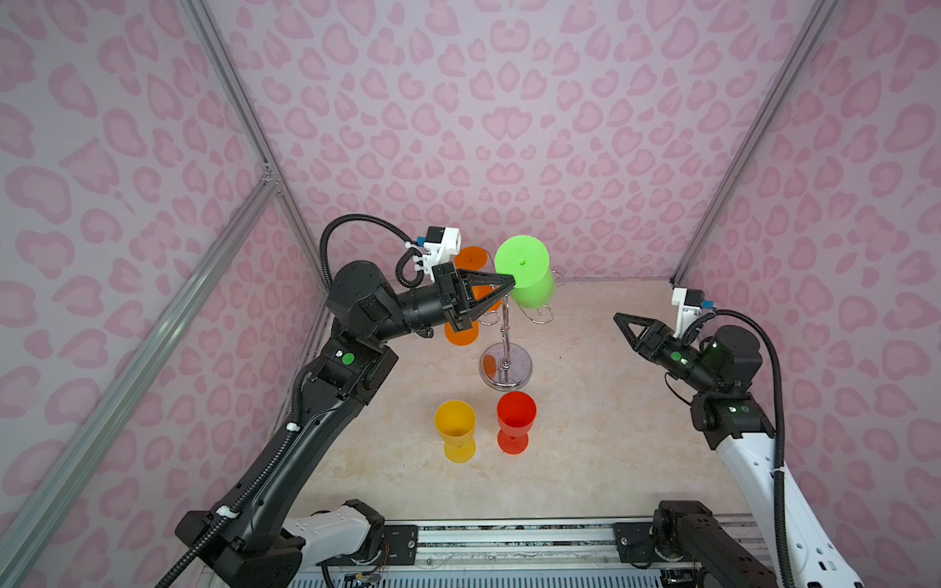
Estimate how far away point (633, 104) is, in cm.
85.8
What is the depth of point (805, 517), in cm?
43.0
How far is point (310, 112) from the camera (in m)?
0.857
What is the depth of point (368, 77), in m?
0.809
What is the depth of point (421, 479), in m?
0.835
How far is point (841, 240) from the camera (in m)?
0.710
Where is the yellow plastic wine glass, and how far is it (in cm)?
(456, 420), 80.8 cm
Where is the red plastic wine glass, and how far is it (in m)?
(516, 411), 0.771 m
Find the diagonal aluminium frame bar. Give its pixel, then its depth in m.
(234, 233), 0.779 m
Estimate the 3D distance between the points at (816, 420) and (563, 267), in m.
0.736
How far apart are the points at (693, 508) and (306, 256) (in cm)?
116.5
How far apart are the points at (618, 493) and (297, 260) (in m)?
1.061
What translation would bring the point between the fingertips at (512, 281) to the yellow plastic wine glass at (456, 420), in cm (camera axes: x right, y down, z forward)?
-10.1, 27.9, 30.3
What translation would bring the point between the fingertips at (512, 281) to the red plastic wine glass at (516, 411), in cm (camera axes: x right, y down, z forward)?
2.9, 25.0, 26.7
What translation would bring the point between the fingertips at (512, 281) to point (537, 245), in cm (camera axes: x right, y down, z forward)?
3.4, -5.0, -0.2
